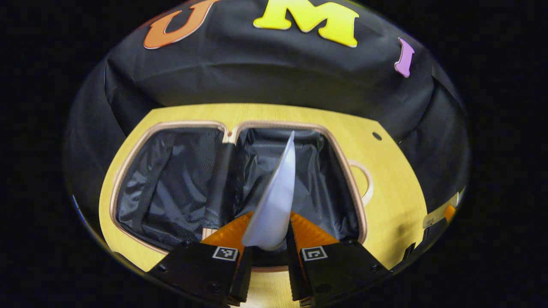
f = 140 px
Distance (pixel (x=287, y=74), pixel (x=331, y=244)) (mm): 458
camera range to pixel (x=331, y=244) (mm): 66
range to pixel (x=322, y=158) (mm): 299
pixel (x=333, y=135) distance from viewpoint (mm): 283
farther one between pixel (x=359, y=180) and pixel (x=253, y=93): pixel (x=253, y=93)
